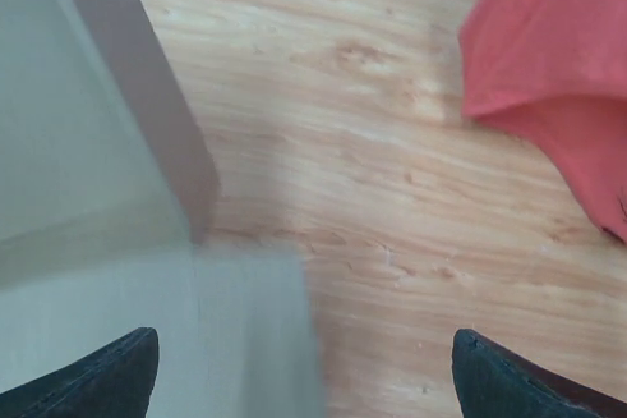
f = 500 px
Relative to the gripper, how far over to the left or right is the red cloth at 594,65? 18.2 cm right
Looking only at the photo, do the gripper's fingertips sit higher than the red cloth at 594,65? no
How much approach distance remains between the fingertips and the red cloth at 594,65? 21.1 cm
